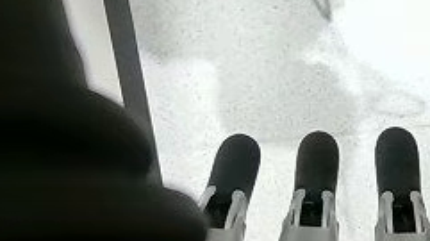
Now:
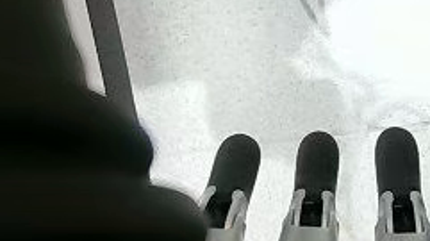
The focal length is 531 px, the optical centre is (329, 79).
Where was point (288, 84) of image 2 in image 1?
[299, 84]
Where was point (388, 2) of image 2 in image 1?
[401, 5]
